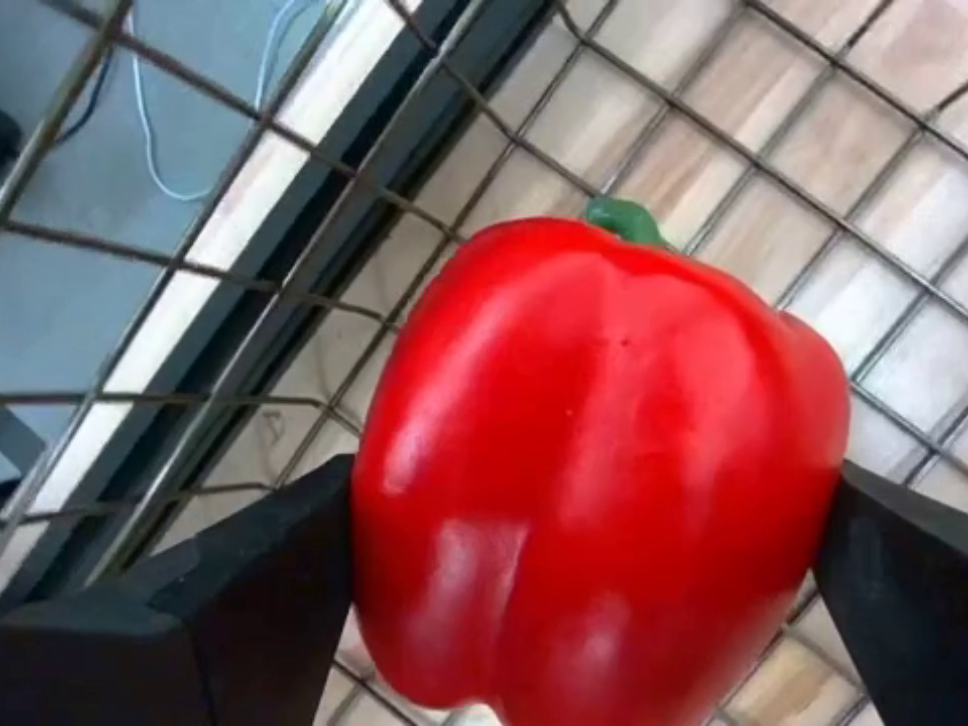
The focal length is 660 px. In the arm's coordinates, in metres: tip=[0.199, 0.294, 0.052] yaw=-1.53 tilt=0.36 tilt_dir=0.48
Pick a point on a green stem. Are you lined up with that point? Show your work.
Green stem: at (626, 218)
Going straight down, the gripper lands at: (586, 483)
Error right in the image ≈ 0.006 m
Error up in the image ≈ 0.046 m
Image right, in the arm's axes = (cos(yaw), sin(yaw)) = (cos(-1.53), sin(-1.53)) = (0.041, -0.999)
Image up, in the arm's axes = (-sin(yaw), cos(yaw)) = (0.999, 0.041)
Move = error right × image right + error up × image up = 0.006 × (0.041, -0.999) + 0.046 × (0.999, 0.041) = (0.046, -0.004) m
Goal = tip + move = (0.199, 0.294) + (0.046, -0.004) = (0.245, 0.290) m
Length of the move = √(0.046² + (-0.004)²) = 0.046 m
Lined up (within 0.02 m)? 0.046 ≥ 0.02, so no
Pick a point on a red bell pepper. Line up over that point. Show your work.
Red bell pepper: at (603, 464)
Going straight down, the gripper lands at: (586, 483)
Error right in the image ≈ 0.003 m
Error up in the image ≈ 0.008 m
Image right, in the arm's axes = (cos(yaw), sin(yaw)) = (cos(-1.53), sin(-1.53)) = (0.041, -0.999)
Image up, in the arm's axes = (-sin(yaw), cos(yaw)) = (0.999, 0.041)
Move = error right × image right + error up × image up = 0.003 × (0.041, -0.999) + 0.008 × (0.999, 0.041) = (0.008, -0.003) m
Goal = tip + move = (0.199, 0.294) + (0.008, -0.003) = (0.207, 0.291) m
Length of the move = √(0.008² + (-0.003)²) = 0.009 m
Lined up before moving (within 0.02 m)? 0.009 < 0.02, so yes
